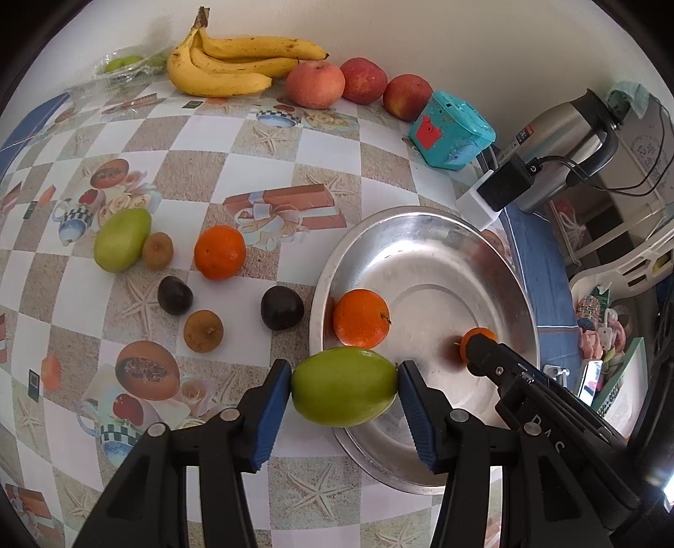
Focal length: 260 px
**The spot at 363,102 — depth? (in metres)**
I'd say 0.295 metres.

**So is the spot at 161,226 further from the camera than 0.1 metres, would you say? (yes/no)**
Yes

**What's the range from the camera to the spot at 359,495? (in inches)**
Approximately 5.9 inches.

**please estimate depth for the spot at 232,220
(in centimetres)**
The spot at 232,220 sits about 18.6 centimetres away.

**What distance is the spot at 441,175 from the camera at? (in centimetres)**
The depth is 29.3 centimetres.

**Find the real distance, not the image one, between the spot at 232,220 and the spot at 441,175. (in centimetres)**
My estimate is 26.0 centimetres.

